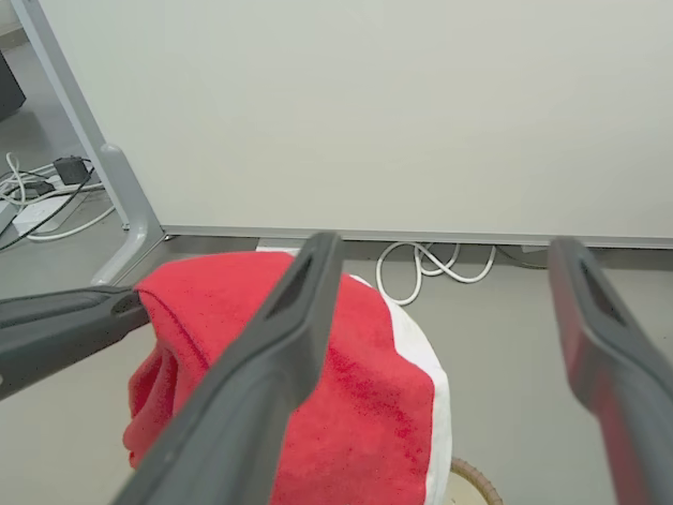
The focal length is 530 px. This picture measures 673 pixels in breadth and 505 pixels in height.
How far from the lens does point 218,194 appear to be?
93.1 centimetres

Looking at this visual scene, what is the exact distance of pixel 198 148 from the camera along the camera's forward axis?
88.2 centimetres

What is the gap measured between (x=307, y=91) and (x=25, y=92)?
75.44 inches

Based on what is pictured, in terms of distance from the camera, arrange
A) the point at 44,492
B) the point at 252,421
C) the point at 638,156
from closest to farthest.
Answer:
1. the point at 252,421
2. the point at 638,156
3. the point at 44,492

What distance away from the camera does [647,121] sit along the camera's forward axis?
1.936 ft

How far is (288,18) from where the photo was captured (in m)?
0.68

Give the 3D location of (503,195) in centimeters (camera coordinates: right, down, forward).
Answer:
(24.2, -8.3, 73.7)

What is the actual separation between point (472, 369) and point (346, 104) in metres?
0.41

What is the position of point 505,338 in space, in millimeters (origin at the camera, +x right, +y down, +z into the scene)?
(239, 124, 726)

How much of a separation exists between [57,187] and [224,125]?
765 millimetres

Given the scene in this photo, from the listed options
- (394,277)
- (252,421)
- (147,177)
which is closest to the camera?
(252,421)

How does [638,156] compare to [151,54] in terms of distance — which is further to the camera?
[151,54]

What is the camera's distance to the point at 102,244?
1.20 metres

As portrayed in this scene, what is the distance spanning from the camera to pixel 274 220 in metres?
0.93

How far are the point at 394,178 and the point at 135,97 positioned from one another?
0.41m

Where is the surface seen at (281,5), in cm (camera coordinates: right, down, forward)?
(-7.0, -31.5, 67.6)

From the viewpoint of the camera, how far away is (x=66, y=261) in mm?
1170

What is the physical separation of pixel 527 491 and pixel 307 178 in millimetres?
540

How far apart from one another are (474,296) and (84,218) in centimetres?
93.1

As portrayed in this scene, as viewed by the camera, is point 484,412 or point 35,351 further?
point 484,412

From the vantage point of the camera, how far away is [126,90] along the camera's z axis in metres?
0.86

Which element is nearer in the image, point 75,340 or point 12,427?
point 75,340

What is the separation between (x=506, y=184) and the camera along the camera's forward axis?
0.72m
